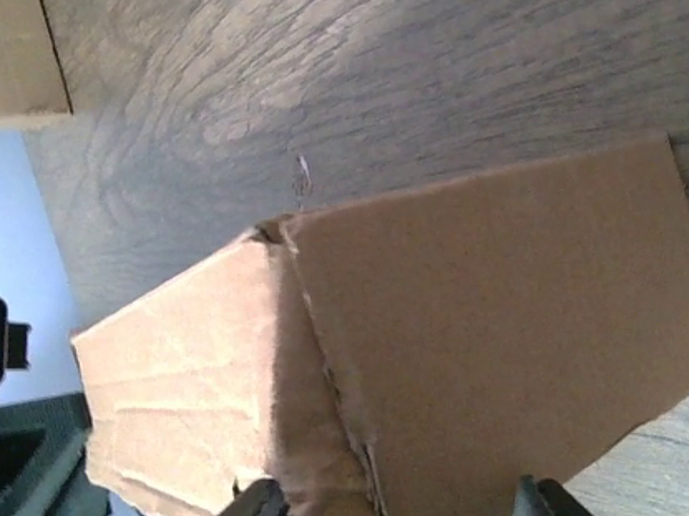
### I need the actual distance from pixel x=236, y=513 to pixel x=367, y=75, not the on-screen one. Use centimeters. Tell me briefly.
I'd say 15 centimetres.

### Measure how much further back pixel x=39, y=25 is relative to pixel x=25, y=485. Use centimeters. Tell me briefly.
Pixel x=39, y=25 sits 24 centimetres further back.

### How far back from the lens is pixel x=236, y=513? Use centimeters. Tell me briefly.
The camera is 8 centimetres from pixel x=236, y=513.

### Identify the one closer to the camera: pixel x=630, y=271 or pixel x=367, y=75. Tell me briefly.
That would be pixel x=630, y=271.

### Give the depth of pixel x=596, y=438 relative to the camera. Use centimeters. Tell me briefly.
Looks like 10 centimetres.

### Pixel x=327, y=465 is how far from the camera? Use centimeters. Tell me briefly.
About 8 centimetres.

